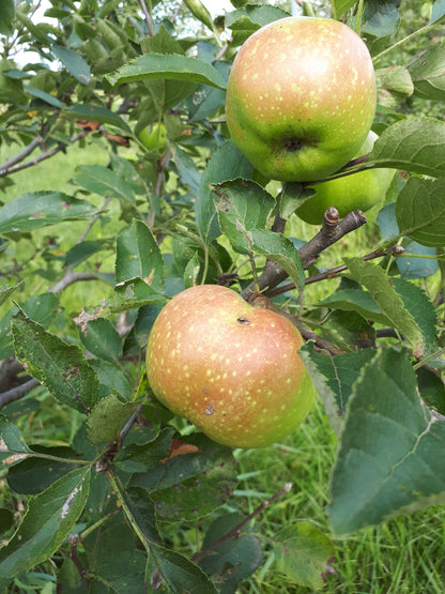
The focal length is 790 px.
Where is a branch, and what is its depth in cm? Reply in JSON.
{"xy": [309, 248], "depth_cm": 38.6}
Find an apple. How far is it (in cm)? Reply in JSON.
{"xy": [228, 366], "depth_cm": 35.9}
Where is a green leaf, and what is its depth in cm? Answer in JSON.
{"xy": [168, 70], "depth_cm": 37.6}
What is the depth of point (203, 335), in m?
0.36
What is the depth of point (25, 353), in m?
0.37
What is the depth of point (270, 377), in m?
0.36
